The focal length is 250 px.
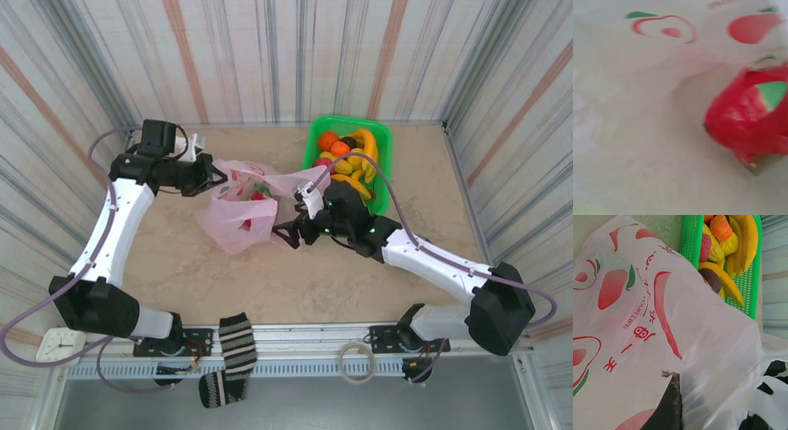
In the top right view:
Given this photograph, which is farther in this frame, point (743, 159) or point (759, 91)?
point (743, 159)

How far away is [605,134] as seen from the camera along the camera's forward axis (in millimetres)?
383

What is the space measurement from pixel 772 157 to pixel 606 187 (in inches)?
8.64

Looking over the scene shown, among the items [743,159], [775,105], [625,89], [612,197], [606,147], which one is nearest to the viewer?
[775,105]

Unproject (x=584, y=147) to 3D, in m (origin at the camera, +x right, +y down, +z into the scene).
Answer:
(-0.150, 0.062, 0.382)

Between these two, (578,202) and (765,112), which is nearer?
(765,112)

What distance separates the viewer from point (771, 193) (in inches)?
10.52

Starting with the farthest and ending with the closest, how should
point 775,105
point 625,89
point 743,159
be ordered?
point 625,89 → point 743,159 → point 775,105

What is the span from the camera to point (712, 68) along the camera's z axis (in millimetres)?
389

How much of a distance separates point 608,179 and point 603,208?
0.039 metres

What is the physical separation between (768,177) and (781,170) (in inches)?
0.65

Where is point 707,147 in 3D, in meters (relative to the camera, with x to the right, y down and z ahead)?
(0.036, 0.052, 0.320)

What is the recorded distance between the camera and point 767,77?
236 millimetres

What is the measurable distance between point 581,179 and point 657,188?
0.121 m

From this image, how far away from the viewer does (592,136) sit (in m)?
0.388

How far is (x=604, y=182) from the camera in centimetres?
33.6

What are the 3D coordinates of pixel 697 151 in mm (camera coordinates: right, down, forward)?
(22, 58, 321)

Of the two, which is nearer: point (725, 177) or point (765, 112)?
point (765, 112)

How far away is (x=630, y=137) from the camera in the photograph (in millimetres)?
365

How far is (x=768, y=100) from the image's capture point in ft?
0.726

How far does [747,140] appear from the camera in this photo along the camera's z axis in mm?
241

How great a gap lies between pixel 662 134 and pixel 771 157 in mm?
150

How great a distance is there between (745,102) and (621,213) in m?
0.207
